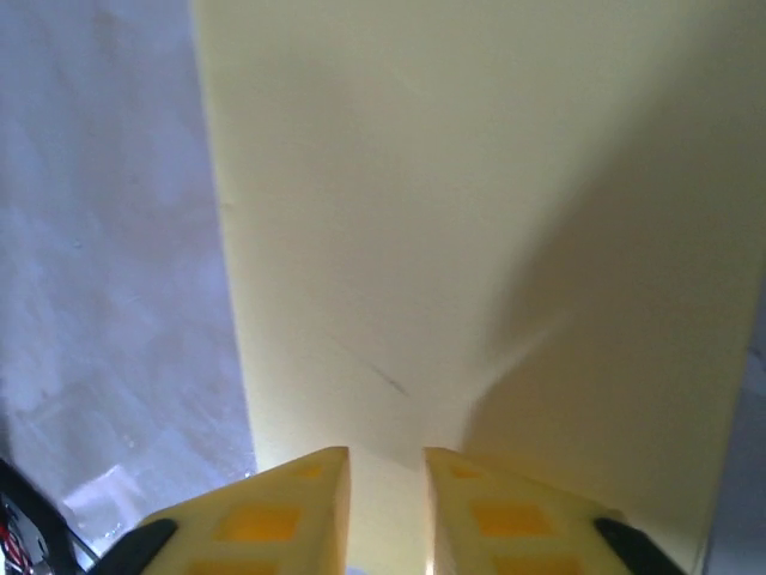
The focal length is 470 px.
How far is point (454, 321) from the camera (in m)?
0.083
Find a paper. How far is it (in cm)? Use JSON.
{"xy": [455, 216], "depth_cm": 7.7}
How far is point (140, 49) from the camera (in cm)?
10.8
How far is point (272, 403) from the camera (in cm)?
12.1
